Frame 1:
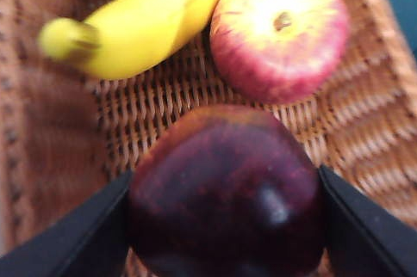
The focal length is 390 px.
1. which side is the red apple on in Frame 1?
Right.
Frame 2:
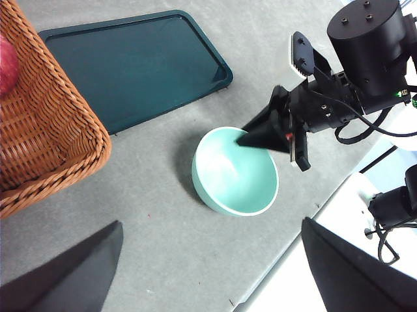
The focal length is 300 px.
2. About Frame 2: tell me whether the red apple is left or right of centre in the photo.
Left.
